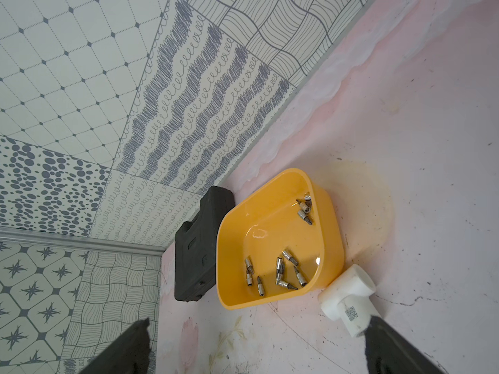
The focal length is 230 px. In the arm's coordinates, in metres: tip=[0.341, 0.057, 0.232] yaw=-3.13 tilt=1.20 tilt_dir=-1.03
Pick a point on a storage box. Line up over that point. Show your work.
Storage box: at (270, 227)
Going straight down, the gripper lands at: (439, 328)
Error right in the picture ≈ -0.218 m
Error up in the picture ≈ 0.156 m
Picture right, in the arm's axes = (cos(yaw), sin(yaw)) = (cos(-3.13), sin(-3.13)) = (-1.000, -0.012)
Picture up, in the arm's axes = (-sin(yaw), cos(yaw)) = (0.012, -1.000)
Move = error right × picture right + error up × picture up = -0.218 × (-1.000, -0.012) + 0.156 × (0.012, -1.000) = (0.220, -0.153) m
Goal = tip + move = (0.341, 0.057) + (0.220, -0.153) = (0.561, -0.096) m
Distance to move = √(0.220² + (-0.153)²) = 0.268 m
Lined up before moving (within 0.02 m)? 0.268 ≥ 0.02, so no
